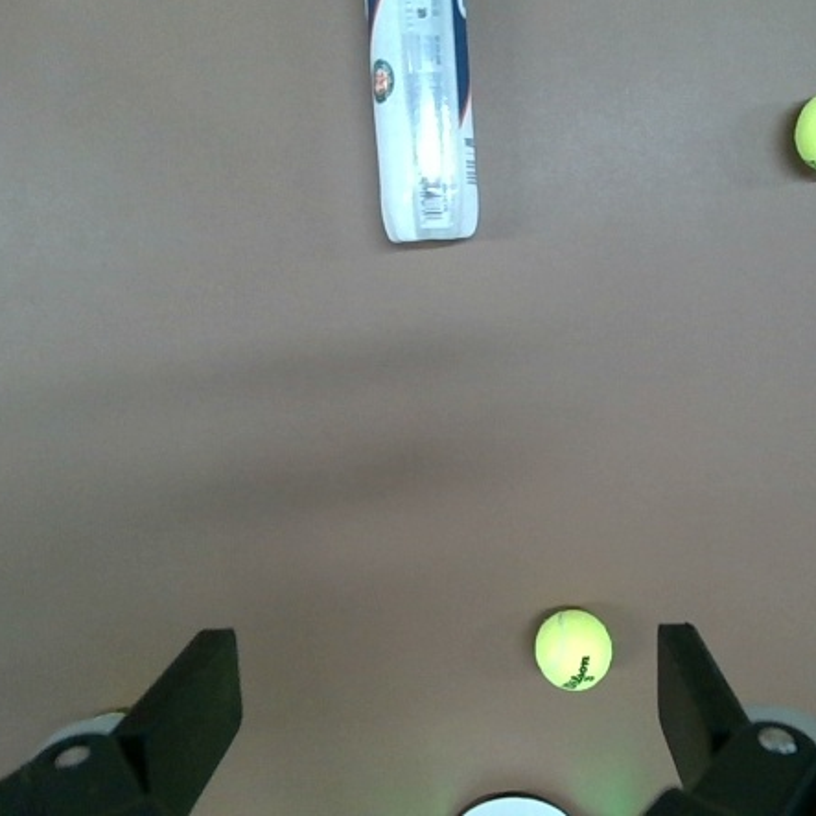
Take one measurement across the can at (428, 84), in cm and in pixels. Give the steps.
Real size ≈ 6.9 cm
Edge pixels: (373, 89), (468, 82)
Size in the image = sqrt((468 - 373)^2 + (89 - 82)^2) = 95 px
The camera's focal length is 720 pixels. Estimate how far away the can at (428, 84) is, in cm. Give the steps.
Distance = focal length * real size / size in the image = 720 * 6.9 / 95 = 52.3 cm
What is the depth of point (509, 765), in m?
0.701
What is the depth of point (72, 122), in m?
0.576
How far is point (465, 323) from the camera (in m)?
0.609
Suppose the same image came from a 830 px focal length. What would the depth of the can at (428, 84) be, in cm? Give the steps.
Distance = focal length * real size / size in the image = 830 * 6.9 / 95 = 60.3 cm
